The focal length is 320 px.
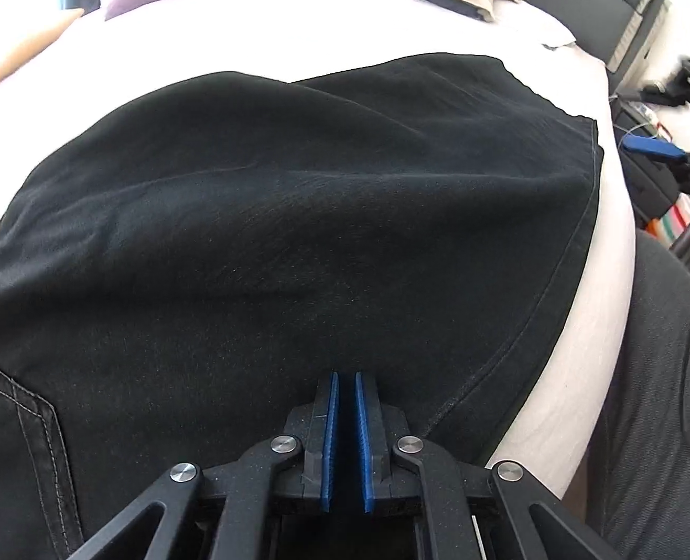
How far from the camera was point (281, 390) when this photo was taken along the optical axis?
0.373 ft

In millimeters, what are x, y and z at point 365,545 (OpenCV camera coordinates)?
(7, 96, 88)

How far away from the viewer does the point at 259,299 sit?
0.126 metres

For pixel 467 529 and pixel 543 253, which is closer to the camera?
pixel 467 529

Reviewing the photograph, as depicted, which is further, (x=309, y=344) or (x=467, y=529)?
(x=309, y=344)

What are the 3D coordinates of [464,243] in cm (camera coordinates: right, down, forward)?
(5.8, -1.8, 15.0)

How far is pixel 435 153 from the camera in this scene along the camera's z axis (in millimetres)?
171

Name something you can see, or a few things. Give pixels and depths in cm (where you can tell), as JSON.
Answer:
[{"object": "dark chair", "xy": [669, 408]}, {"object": "black pants", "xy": [276, 235], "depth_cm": 12.9}, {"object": "white bed", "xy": [601, 298]}]

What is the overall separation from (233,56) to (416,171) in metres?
0.254

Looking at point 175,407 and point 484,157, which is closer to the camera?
point 175,407

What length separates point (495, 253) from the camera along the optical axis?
150mm

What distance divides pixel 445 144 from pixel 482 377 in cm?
13.4

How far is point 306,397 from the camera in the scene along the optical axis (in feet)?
0.373

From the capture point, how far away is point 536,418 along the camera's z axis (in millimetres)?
118

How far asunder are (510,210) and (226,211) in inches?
5.64

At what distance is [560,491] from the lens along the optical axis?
0.102 m

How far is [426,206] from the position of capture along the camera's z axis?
0.146 meters

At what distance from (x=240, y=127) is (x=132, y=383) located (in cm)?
13.2
